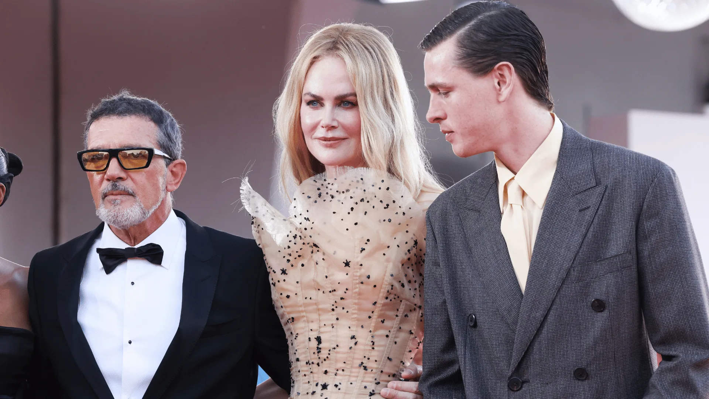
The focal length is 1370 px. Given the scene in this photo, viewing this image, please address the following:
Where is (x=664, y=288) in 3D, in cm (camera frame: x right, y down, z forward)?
(74, 21, 327)

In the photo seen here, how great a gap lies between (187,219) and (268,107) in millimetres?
3987

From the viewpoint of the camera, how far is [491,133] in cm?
377

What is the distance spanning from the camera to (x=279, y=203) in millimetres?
8398

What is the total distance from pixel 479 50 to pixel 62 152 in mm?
4688

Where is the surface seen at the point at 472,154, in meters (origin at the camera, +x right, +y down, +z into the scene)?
(0.33, -0.12, 3.78)

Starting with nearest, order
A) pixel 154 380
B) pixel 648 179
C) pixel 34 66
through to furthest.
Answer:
pixel 648 179 < pixel 154 380 < pixel 34 66

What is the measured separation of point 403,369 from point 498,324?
0.78 metres

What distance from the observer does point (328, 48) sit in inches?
193

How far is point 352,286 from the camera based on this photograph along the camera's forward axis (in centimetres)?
422

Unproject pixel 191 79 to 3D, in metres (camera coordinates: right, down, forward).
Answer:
(-1.03, -0.76, 8.61)

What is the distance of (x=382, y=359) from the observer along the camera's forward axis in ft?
13.8

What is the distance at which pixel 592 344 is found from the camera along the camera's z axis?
3379 millimetres

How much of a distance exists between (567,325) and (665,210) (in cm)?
39

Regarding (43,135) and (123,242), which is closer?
(123,242)

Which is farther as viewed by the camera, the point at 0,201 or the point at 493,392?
the point at 0,201

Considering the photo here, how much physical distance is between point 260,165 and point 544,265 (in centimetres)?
552

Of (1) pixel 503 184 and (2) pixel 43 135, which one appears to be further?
(2) pixel 43 135

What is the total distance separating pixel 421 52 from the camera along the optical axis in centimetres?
944

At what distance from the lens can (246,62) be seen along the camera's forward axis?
884 cm

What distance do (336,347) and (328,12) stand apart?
5093 millimetres

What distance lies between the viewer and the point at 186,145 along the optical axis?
28.2 feet

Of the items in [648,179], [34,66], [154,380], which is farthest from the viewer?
[34,66]
